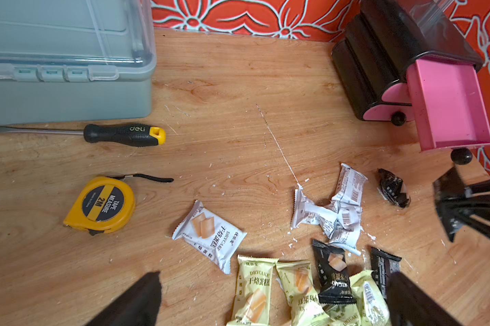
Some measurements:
Input: In standard image pixel coordinates, would the check x(the black packet at pixel [334, 280]) > x(the white packet at pixel [207, 232]) pass?
Output: yes
Input: Moving from the black packet at pixel [334, 280] to the white packet at pixel [207, 232], does the horizontal pixel coordinate increase?
Output: no
